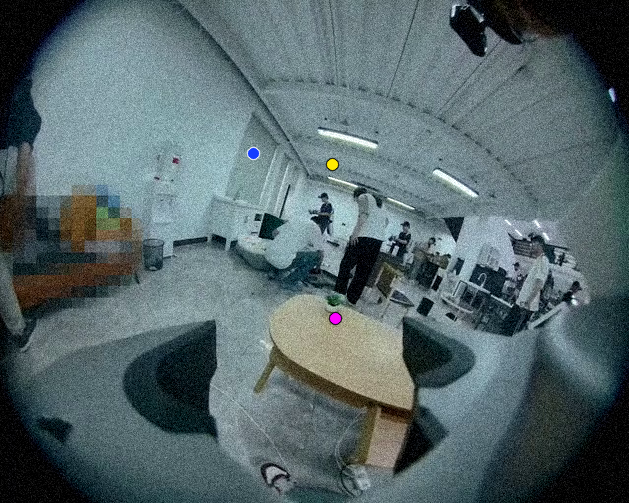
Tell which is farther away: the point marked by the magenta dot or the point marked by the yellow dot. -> point marked by the yellow dot
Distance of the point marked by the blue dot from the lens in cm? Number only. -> 268
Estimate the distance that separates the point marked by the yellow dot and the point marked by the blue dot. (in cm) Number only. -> 295
